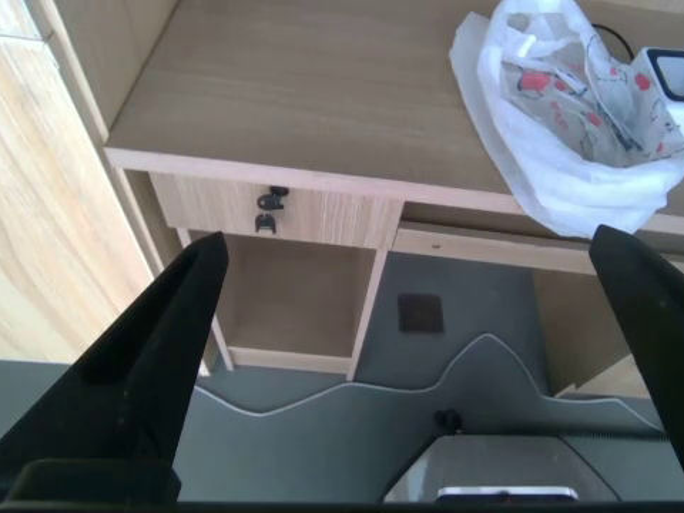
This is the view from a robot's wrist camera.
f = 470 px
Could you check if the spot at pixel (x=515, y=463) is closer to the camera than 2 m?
Yes
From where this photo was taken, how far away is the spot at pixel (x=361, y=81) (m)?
0.588 m
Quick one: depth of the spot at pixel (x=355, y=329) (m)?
0.968 m
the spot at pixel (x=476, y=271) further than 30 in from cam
Yes
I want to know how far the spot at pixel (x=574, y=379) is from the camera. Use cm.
101.6 cm
